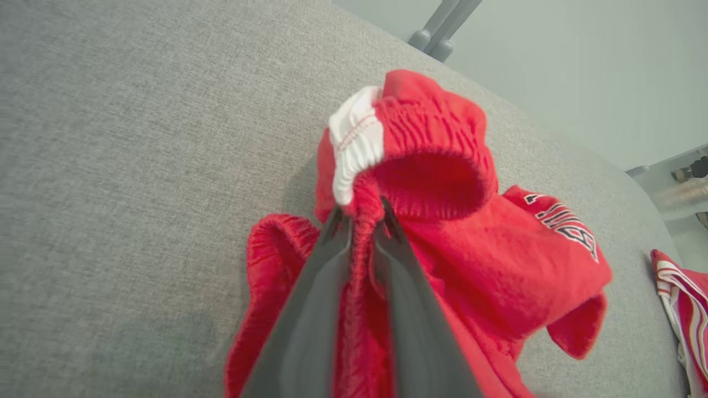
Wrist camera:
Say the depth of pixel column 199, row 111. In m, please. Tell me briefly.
The range from the camera to pixel column 199, row 111 is 0.141 m.
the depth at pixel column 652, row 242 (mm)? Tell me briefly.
Pixel column 652, row 242 sits 372 mm from the camera.
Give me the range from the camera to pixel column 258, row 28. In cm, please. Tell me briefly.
Pixel column 258, row 28 appears at a camera distance of 18.5 cm.
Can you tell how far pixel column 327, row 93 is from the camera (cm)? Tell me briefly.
Pixel column 327, row 93 appears at a camera distance of 18.6 cm.
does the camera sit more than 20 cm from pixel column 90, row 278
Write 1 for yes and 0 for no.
0
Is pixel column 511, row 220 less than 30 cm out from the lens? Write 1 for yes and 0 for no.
1
